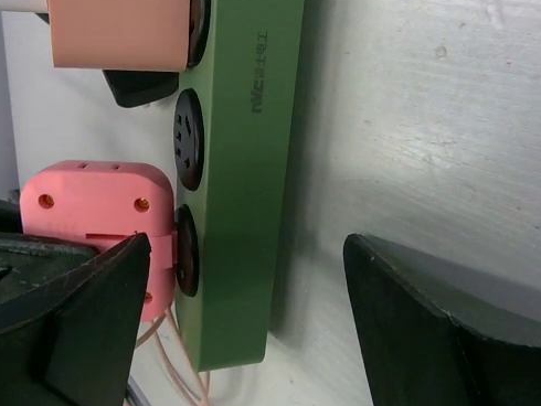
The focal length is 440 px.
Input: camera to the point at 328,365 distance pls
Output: Approx. 17.6 cm
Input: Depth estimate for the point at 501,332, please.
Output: Approx. 7.0 cm
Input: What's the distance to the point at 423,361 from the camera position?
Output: Approx. 8.4 cm
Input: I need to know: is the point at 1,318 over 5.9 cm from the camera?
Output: Yes
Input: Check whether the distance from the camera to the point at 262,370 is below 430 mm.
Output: Yes
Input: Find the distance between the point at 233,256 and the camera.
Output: Approx. 15.5 cm
